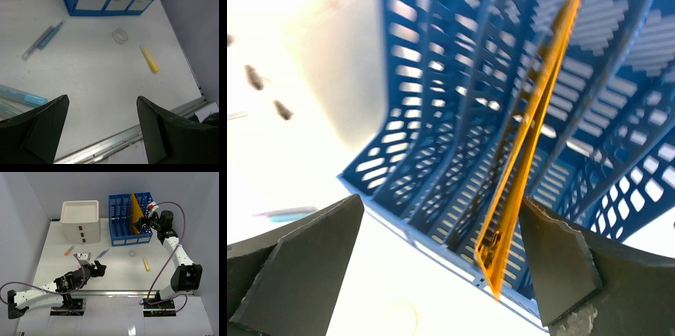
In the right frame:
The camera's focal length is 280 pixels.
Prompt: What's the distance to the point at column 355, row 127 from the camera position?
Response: The camera is 45.9 centimeters from the point at column 355, row 127.

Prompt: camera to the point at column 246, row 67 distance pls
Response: It's roughly 41.8 centimeters from the lens.

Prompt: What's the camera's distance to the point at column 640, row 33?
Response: It's about 26.4 centimeters away.

